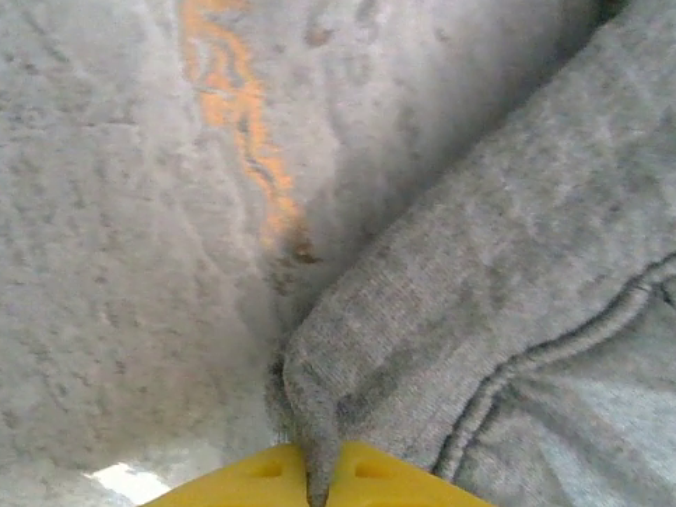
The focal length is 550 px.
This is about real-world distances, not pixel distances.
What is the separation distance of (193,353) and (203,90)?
0.139ft

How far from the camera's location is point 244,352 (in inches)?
3.76

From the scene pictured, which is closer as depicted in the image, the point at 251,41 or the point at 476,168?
the point at 251,41

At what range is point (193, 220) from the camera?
8.5 cm

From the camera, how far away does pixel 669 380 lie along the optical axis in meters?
0.130

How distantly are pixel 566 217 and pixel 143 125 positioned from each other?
0.266 ft

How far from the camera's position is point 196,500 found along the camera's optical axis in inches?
2.70

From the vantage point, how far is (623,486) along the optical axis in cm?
13.1

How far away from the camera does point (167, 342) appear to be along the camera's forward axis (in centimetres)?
8.8

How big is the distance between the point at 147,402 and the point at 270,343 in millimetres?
23

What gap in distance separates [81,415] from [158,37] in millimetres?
59

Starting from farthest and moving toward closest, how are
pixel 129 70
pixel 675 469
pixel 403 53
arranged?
pixel 675 469 → pixel 403 53 → pixel 129 70

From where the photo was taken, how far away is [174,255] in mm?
85

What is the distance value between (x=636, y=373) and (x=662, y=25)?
7.3 cm

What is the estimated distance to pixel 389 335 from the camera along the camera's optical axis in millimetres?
102

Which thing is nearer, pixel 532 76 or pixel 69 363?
pixel 69 363

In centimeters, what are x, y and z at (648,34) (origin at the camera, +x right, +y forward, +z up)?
(5.9, 10.7, 4.1)

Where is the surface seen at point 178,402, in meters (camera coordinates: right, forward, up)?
(-0.027, 0.092, -0.026)

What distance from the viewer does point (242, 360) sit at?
3.77 inches

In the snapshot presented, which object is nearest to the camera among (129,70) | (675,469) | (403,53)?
(129,70)

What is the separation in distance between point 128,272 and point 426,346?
2.22 inches

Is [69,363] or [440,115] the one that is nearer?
[69,363]

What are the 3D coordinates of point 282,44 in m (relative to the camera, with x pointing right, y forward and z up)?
(-0.009, 0.084, 0.032)
